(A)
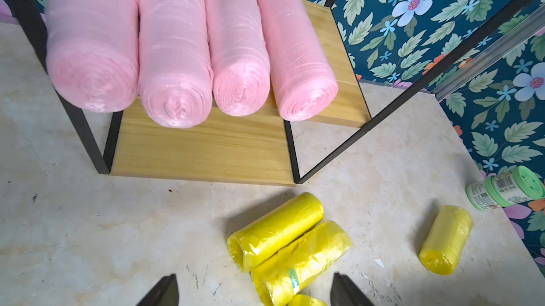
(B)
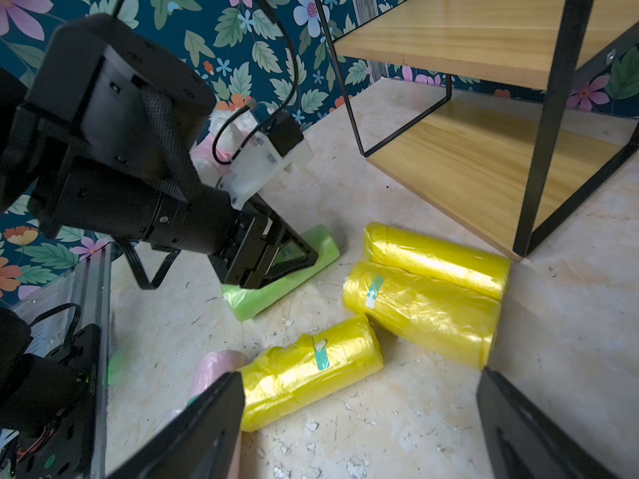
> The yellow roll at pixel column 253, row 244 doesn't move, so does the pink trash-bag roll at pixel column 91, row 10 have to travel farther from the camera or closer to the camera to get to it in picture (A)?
farther
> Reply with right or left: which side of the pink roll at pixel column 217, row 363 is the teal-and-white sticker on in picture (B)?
right
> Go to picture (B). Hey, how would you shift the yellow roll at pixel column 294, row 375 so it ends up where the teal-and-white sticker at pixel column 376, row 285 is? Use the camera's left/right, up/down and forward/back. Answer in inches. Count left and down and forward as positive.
[-2.8, -2.5, 1.1]
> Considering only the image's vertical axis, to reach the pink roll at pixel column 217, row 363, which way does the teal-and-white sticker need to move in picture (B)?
down
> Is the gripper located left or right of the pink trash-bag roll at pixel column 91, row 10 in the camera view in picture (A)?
right
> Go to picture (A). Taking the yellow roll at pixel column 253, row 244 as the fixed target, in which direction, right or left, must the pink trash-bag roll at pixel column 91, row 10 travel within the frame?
right
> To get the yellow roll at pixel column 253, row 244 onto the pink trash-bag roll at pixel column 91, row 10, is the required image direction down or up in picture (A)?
up
